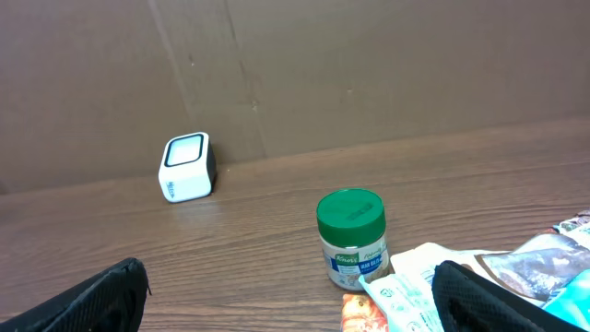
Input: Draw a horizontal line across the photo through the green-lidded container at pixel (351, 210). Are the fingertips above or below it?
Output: below
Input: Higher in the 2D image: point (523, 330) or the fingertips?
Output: the fingertips
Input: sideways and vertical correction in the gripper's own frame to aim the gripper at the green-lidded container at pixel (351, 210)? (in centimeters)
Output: 5 centimeters right; 8 centimeters down
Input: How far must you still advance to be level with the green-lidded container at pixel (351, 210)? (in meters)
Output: 0.17 meters
